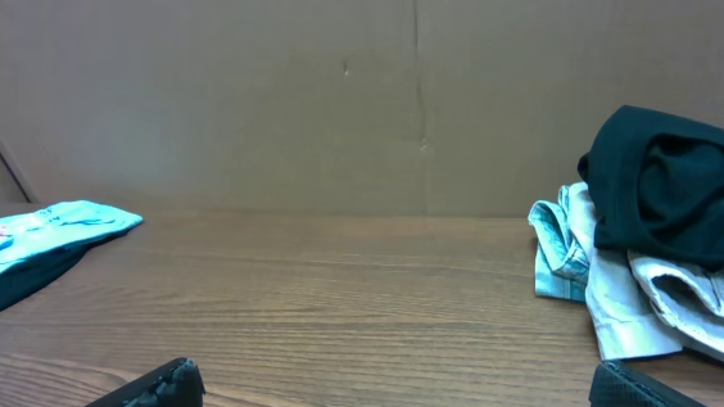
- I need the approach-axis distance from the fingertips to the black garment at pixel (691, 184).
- 9.7 inches
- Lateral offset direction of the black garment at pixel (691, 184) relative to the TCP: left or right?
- Right
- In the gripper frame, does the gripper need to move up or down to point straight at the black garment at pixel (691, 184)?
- Down
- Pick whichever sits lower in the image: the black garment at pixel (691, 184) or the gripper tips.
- The gripper tips
